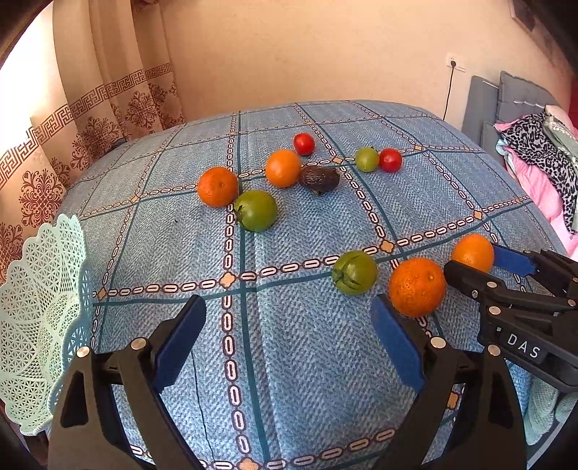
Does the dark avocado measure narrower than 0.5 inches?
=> No.
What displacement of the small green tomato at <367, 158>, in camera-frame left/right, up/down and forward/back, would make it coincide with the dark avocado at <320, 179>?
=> Left 2.2 inches, down 1.3 inches, back 1.1 inches.
